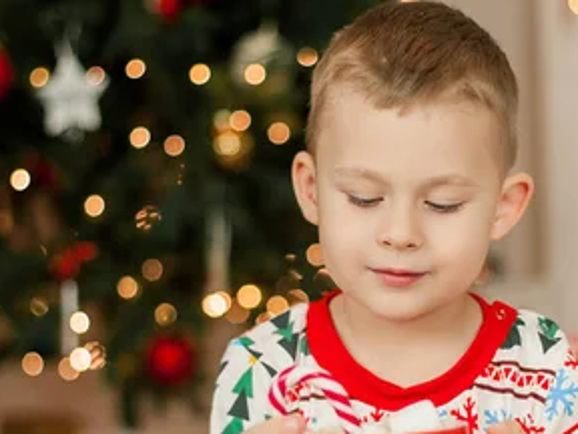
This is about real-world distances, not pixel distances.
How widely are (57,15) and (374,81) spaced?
4.64ft

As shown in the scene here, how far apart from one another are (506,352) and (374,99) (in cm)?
28

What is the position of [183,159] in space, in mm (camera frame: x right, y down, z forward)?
(-197, -107, 2287)

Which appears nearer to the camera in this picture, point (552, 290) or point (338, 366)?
point (338, 366)

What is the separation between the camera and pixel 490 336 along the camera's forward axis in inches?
44.8

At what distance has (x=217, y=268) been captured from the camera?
2.33m

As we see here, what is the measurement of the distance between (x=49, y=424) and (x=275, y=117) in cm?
100

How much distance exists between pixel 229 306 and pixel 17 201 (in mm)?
572

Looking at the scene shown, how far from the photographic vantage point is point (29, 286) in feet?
7.87

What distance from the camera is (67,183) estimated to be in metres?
2.37

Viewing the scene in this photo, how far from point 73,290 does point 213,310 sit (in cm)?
30

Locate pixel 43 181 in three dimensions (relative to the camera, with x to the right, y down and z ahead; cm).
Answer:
(-50, -7, 251)

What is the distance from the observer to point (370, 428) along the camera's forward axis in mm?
837

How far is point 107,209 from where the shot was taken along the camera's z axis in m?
2.35

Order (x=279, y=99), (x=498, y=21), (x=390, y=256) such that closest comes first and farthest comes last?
1. (x=390, y=256)
2. (x=279, y=99)
3. (x=498, y=21)

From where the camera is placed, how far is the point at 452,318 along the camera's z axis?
45.6 inches

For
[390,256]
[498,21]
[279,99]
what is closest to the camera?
[390,256]

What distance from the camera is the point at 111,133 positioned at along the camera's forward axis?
8.02 feet

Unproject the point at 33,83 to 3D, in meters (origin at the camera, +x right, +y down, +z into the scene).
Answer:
(-0.50, -0.26, 2.38)

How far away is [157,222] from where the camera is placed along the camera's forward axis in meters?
2.24

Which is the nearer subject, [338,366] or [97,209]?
[338,366]

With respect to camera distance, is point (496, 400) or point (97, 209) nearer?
point (496, 400)

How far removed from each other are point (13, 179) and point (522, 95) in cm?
125
